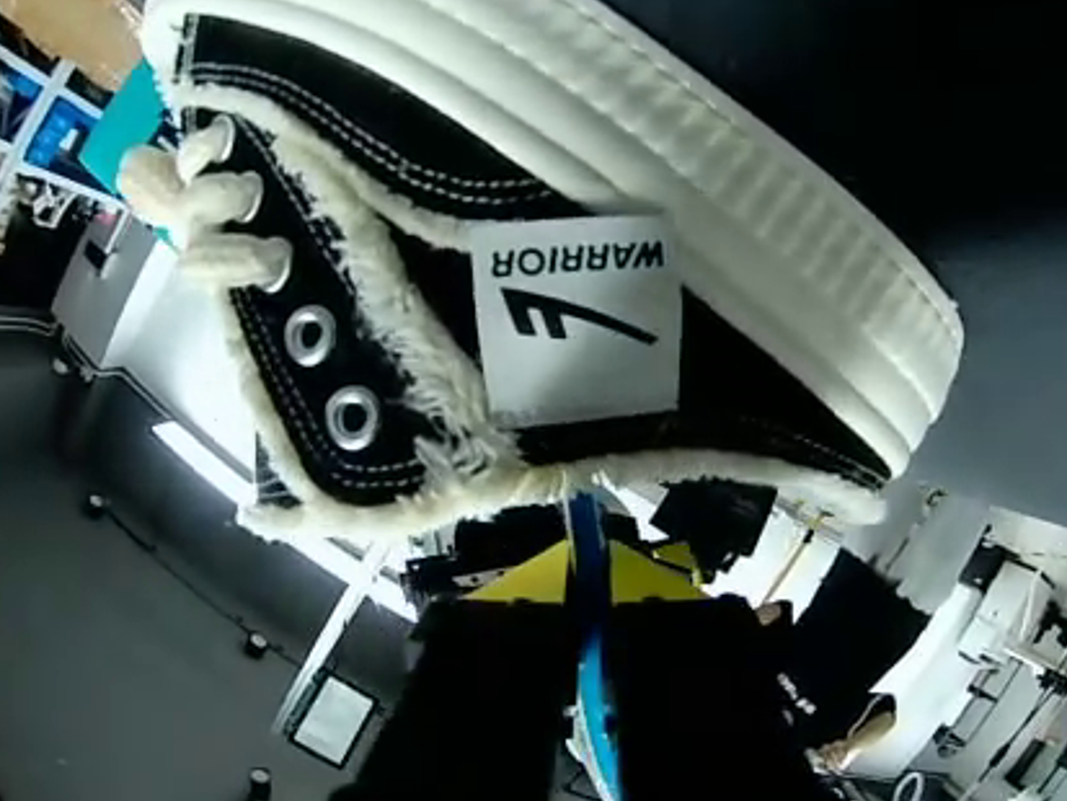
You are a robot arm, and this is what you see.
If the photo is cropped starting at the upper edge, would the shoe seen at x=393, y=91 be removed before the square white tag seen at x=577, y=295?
Yes
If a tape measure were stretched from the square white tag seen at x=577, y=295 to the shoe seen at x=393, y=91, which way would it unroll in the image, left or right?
Left
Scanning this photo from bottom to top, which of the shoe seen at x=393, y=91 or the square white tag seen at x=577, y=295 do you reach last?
The shoe
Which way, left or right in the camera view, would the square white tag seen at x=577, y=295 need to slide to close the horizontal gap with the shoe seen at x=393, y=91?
Left
